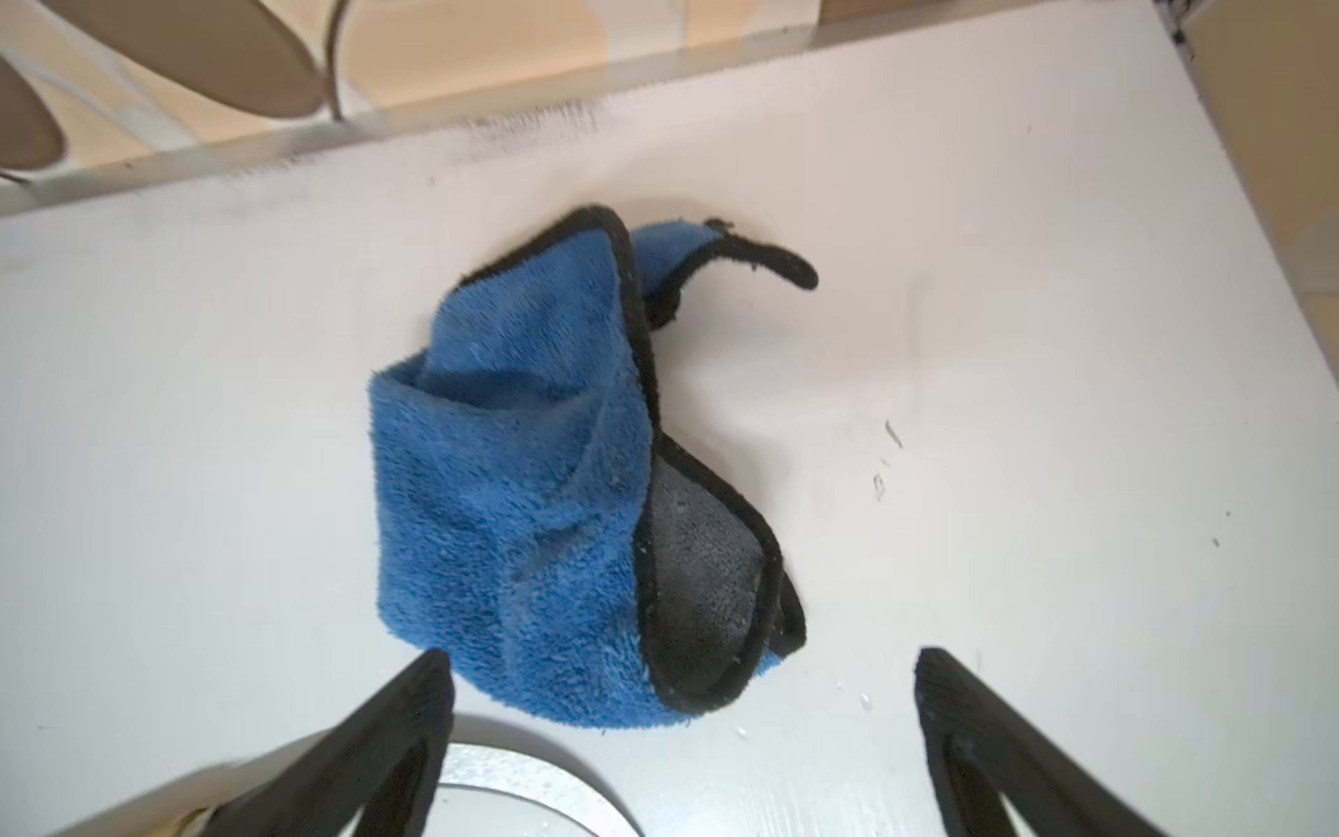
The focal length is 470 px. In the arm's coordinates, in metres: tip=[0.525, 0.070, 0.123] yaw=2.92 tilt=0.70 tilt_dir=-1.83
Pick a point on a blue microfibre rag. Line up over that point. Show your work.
Blue microfibre rag: pixel (508, 506)
Going straight down, the gripper lands at: (672, 597)
Offset right in the picture ~ -0.058 m
Offset up in the picture ~ 0.034 m
Picture right, in the arm's axes = (cos(yaw), sin(yaw)) = (cos(2.92), sin(2.92)) = (-0.976, 0.220)
Picture up, in the arm's axes = (-sin(yaw), cos(yaw)) = (-0.220, -0.976)
Move = offset right * picture right + offset up * picture up = -0.058 * (-0.976, 0.220) + 0.034 * (-0.220, -0.976) = (0.049, -0.046) m
Target = tip + move = (0.525, 0.070) + (0.049, -0.046) = (0.574, 0.024) m
Distance to move = sqrt(0.049**2 + (-0.046)**2) = 0.067 m
Lined up before the move (within 0.02 m)? 0.067 >= 0.02, so no
